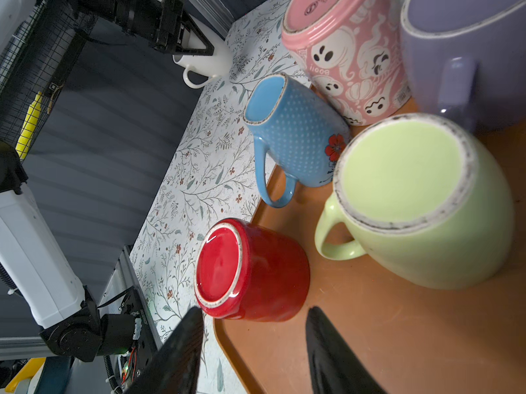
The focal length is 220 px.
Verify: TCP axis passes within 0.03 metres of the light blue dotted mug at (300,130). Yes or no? No.
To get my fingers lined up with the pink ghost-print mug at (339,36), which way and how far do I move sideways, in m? Right 0.064 metres.
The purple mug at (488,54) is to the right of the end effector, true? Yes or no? Yes.
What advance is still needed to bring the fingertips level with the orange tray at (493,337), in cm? 1.8 centimetres.
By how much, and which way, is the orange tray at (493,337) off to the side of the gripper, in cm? Right 14.3 centimetres.
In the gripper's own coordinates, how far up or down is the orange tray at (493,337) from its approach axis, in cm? Down 4.4 centimetres.
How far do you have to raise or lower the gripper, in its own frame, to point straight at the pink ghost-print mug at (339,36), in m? Up 0.110 metres.
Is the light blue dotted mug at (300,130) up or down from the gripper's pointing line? Up.
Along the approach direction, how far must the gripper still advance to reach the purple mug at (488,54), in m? 0.076 metres.
